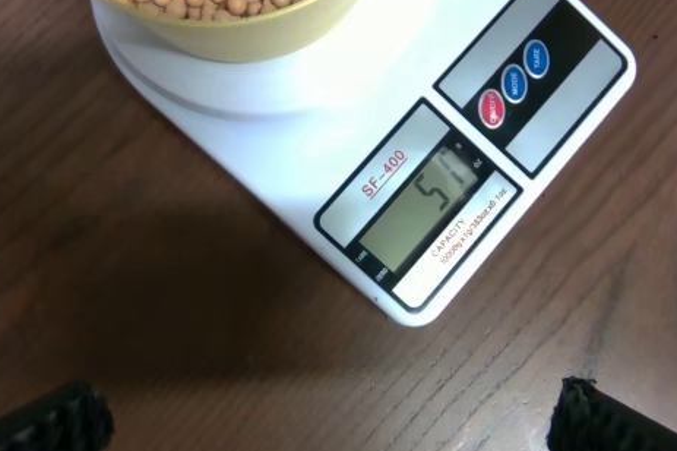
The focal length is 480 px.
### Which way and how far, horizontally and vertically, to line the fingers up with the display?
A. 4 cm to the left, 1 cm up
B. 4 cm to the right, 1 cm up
B

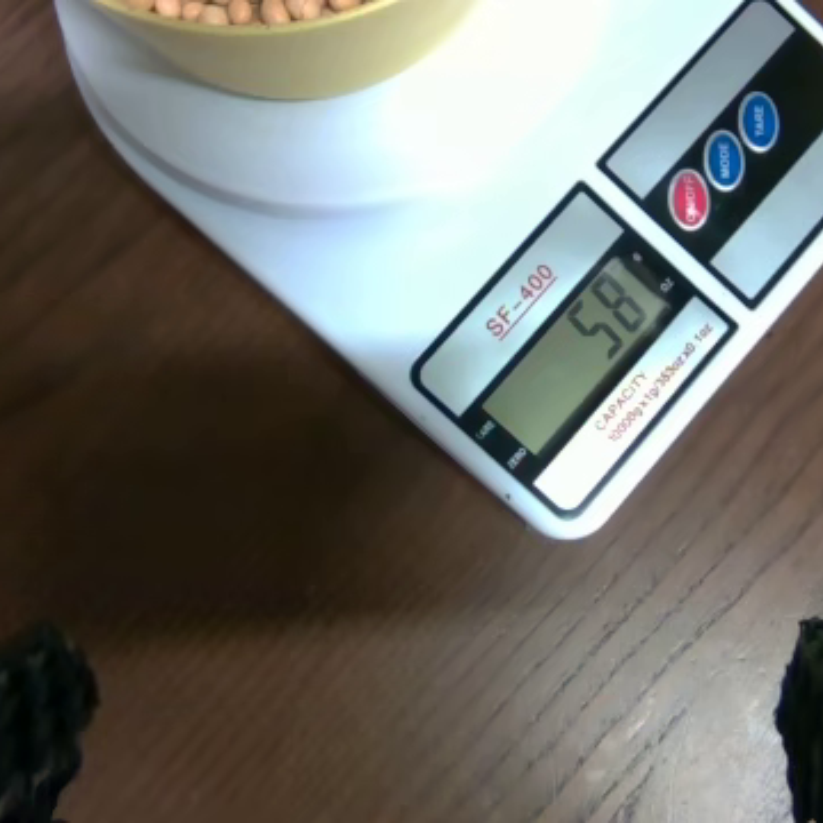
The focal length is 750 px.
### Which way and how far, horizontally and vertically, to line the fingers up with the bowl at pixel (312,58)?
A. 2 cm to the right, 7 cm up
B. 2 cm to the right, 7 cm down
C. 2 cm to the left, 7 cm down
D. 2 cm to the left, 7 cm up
D

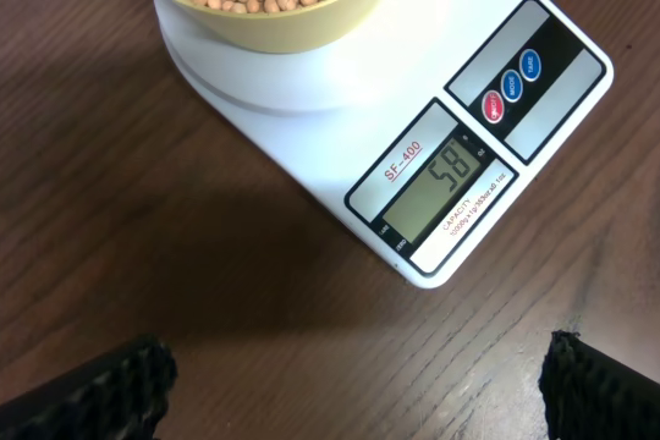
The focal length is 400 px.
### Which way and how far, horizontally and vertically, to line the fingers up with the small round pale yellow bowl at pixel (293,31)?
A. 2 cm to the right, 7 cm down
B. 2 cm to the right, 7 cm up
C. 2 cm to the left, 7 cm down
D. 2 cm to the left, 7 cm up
D

